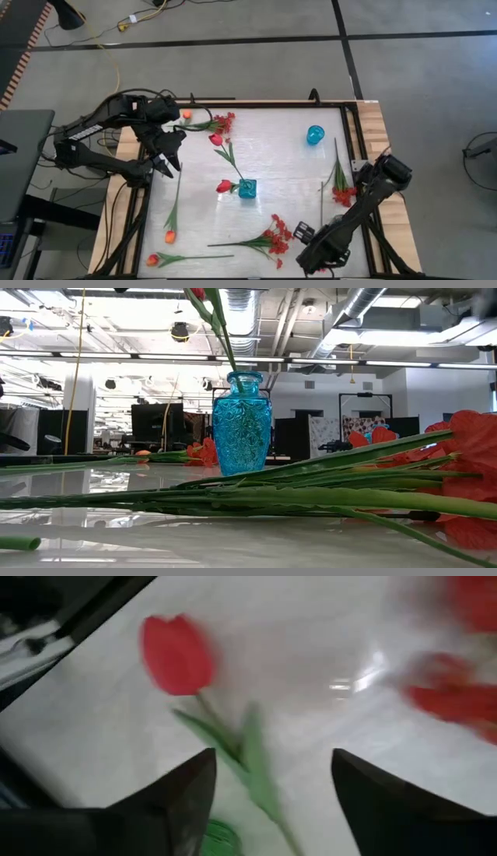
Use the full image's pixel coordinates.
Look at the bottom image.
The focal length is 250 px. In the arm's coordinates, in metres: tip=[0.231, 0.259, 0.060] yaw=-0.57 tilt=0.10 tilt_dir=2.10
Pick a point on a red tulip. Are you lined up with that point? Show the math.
Red tulip: at (177, 654)
Spot straight below the gripper: (275, 718)
Error right in the image: about -0.053 m
Error up in the image: about 0.042 m
Image right, in the arm's axes = (cos(yaw), sin(yaw)) = (cos(-0.57), sin(-0.57)) = (0.842, -0.540)
Image up, in the arm's axes = (-sin(yaw), cos(yaw)) = (0.540, 0.842)
Move = error right * image right + error up * image up = -0.053 * (0.842, -0.540) + 0.042 * (0.540, 0.842) = (-0.022, 0.064) m
Target = tip + move = (0.231, 0.259) + (-0.022, 0.064) = (0.209, 0.323) m
Length of the move = sqrt((-0.022)^2 + 0.064^2) = 0.068 m
Lined up (within 0.02 m)? 0.068 >= 0.02, so no
